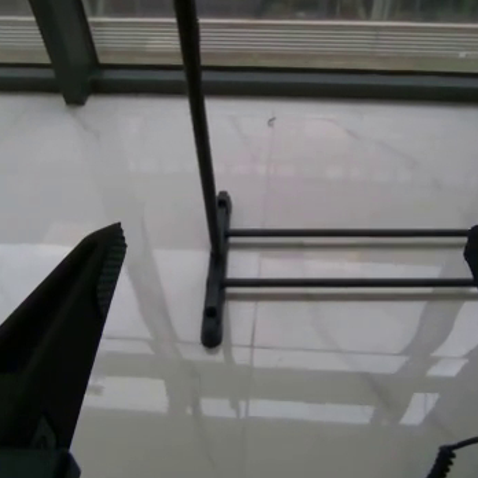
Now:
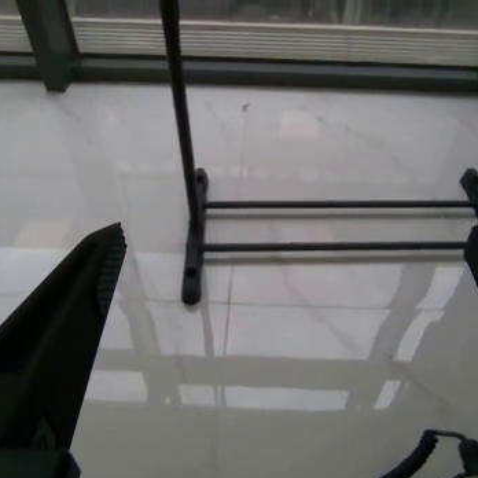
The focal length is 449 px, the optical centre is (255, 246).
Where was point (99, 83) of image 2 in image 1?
[119, 95]
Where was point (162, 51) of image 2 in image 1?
[184, 61]
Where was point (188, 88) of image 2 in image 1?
[209, 103]
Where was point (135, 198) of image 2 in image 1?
[153, 223]
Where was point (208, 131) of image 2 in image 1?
[231, 147]
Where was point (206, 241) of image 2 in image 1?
[228, 275]
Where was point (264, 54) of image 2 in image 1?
[292, 62]
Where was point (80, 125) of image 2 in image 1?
[98, 142]
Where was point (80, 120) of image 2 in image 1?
[98, 136]
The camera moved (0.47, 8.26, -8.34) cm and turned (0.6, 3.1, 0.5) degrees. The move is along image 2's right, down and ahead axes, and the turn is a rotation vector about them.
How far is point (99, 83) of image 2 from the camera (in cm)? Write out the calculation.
Same point in image 1: (119, 95)
Lens distortion: small
Without the rotation = (119, 95) rotated by (-0.6, -3.1, -0.5) degrees = (91, 99)
Parallax in y = 99 - 83 = 16 px
Pixels from centre = 99 - 246 = -147 px
Depth = (focal length · move down - pixels from centre · move ahead) / parallax = (449 · 8.26 - (-147) · (-8.34)) / 16 = (3708.74 - 1225.98) / 16 = 2482.76 / 16 = 155.2 cm
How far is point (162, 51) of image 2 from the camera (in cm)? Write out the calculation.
Same point in image 1: (184, 61)
Lens distortion: small
Without the rotation = (184, 61) rotated by (-0.6, -3.1, -0.5) degrees = (158, 65)
Parallax in y = 65 - 51 = 14 px
Pixels from centre = 65 - 246 = -181 px
Depth = (focal length · move down - pixels from centre · move ahead) / parallax = (449 · 8.26 - (-181) · (-8.34)) / 14 = (3708.74 - 1509.54) / 14 = 2199.2 / 14 = 157.1 cm
